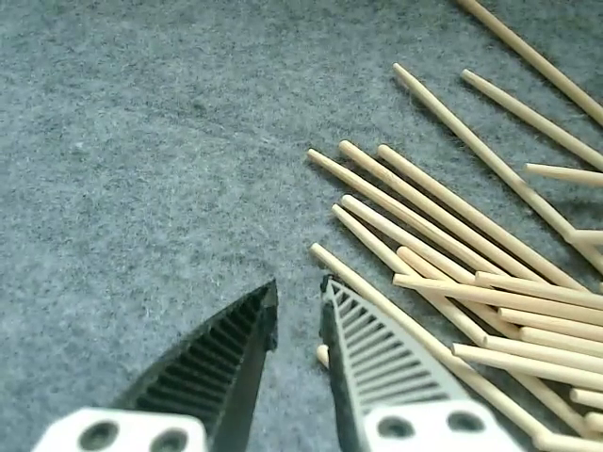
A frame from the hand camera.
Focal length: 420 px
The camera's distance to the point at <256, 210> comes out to 18.3 cm.
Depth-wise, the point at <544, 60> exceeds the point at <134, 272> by 2.9 cm.
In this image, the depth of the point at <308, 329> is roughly 16.1 cm.
